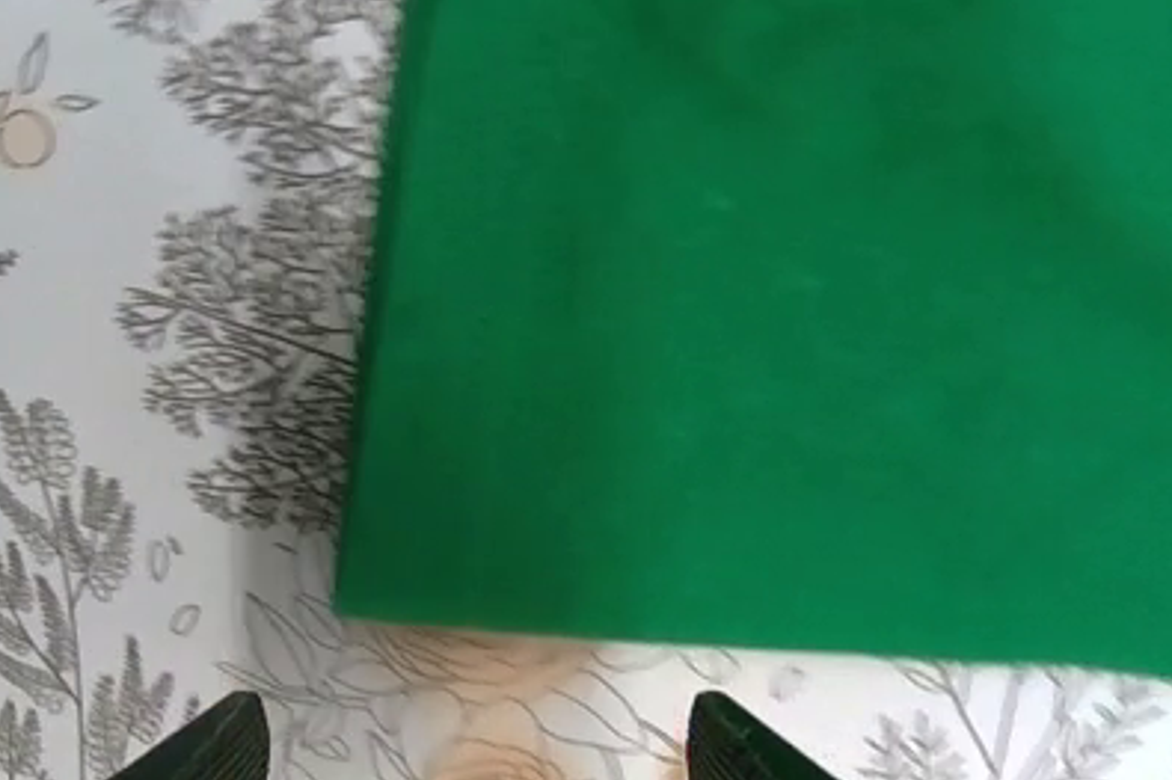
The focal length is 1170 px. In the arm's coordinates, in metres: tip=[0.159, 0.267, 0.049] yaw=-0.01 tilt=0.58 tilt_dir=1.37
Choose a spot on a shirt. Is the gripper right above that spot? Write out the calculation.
Shirt: pixel (900, 229)
Going straight down, the gripper lands at: (450, 625)
Error right in the picture ~ 0.064 m
Error up in the picture ~ 0.060 m
Picture right, in the arm's axes = (cos(yaw), sin(yaw)) = (cos(-0.01), sin(-0.01)) = (1.000, -0.010)
Picture up, in the arm's axes = (-sin(yaw), cos(yaw)) = (0.010, 1.000)
Move = error right * picture right + error up * picture up = 0.064 * (1.000, -0.010) + 0.060 * (0.010, 1.000) = (0.065, 0.059) m
Goal = tip + move = (0.159, 0.267) + (0.065, 0.059) = (0.224, 0.326) m
Distance to move = sqrt(0.065**2 + 0.059**2) = 0.088 m
Lined up (within 0.02 m)? 0.088 >= 0.02, so no
